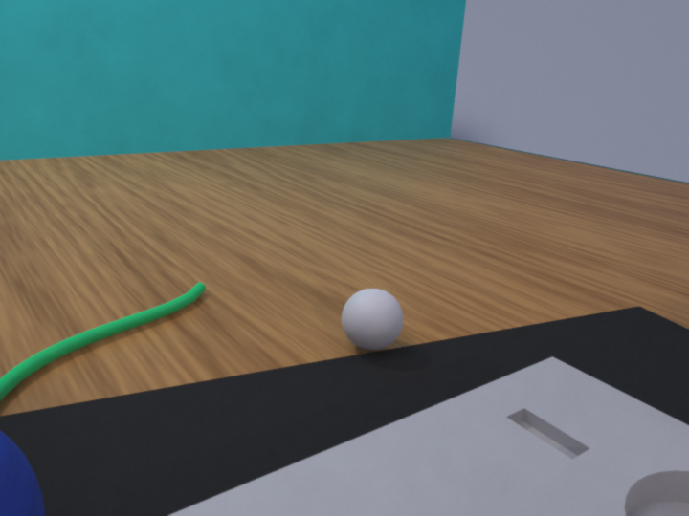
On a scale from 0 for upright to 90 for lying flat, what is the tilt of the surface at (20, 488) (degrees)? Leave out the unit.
27

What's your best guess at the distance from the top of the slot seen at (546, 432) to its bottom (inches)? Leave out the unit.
0.2

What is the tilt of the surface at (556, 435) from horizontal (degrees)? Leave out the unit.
88

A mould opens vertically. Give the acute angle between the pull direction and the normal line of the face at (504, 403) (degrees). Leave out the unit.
0

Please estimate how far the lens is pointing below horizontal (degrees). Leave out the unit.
19

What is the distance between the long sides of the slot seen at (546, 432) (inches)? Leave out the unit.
0.4

